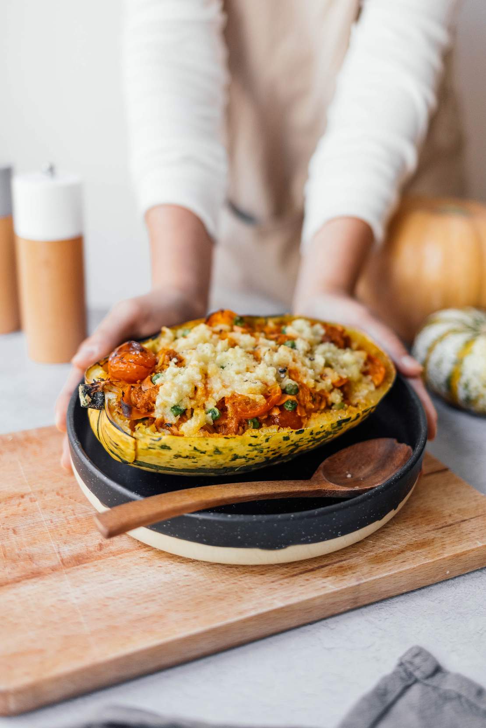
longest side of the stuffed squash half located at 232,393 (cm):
20.3
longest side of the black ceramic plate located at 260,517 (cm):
19.5
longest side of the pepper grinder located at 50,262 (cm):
17.6
